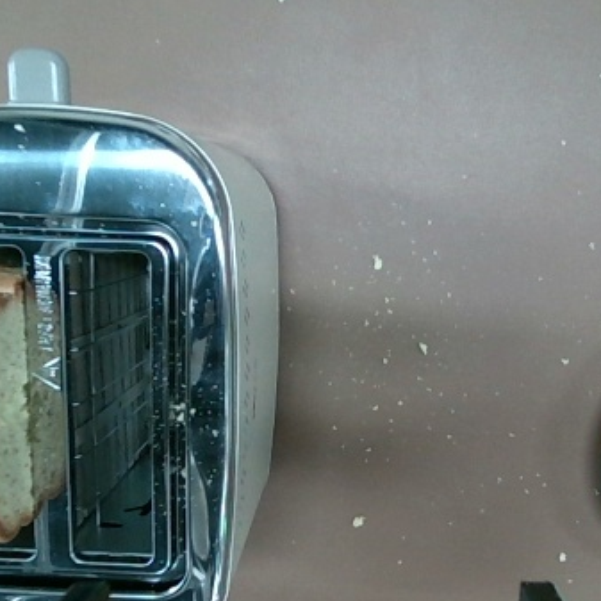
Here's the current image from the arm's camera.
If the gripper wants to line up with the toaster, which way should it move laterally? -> left
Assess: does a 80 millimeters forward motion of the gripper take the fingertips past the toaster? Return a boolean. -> False
